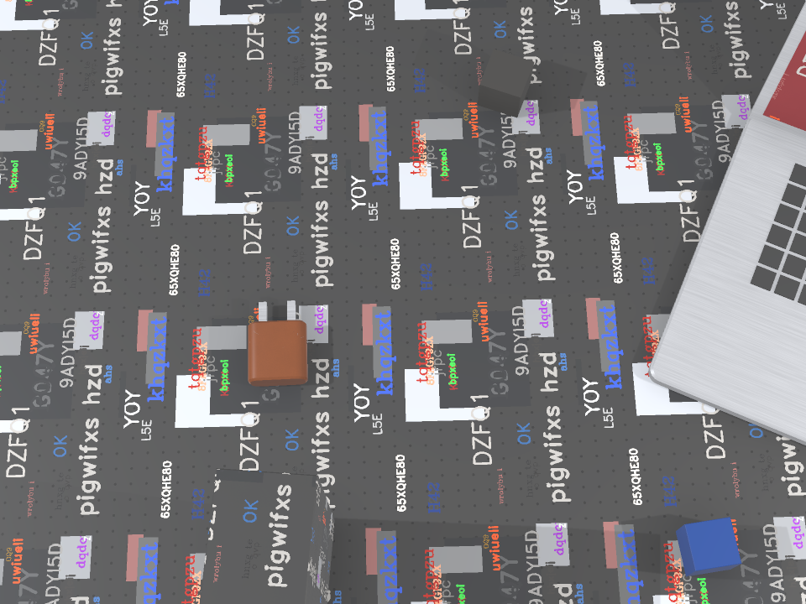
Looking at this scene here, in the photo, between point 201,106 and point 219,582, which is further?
point 201,106

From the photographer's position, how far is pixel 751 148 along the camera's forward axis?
1001 millimetres

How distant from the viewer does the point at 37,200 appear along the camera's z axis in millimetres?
1004

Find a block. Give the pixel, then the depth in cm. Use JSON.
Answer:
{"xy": [708, 546], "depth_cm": 87.7}

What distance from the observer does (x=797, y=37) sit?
3.041 feet

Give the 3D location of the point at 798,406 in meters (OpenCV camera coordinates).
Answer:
(0.294, 0.078, 0.931)

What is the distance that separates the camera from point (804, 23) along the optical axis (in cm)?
91.4

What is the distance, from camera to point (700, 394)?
935 mm

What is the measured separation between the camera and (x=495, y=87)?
99.6cm

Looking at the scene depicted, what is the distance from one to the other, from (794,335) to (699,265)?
0.09m

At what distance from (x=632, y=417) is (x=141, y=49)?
50.4 centimetres

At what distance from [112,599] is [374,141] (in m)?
0.41

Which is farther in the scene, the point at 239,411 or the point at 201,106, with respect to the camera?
the point at 201,106

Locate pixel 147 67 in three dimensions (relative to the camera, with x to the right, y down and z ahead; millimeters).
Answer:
(-213, -195, 1043)

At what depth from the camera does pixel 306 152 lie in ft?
3.33

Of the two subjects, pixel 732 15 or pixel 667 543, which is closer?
pixel 667 543

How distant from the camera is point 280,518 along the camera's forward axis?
75.0 centimetres

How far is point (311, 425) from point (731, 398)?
0.31 m
